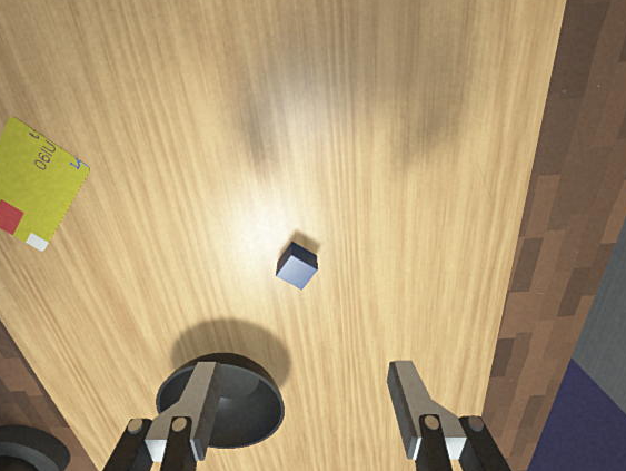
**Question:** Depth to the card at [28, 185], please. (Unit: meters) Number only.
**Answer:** 0.213

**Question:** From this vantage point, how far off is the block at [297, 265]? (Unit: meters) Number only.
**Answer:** 0.225

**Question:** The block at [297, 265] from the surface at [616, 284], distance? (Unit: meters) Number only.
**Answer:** 0.605

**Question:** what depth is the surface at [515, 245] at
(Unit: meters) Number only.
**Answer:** 0.248

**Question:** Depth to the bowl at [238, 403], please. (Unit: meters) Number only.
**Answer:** 0.311

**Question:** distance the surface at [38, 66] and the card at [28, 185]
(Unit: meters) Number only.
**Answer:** 0.081

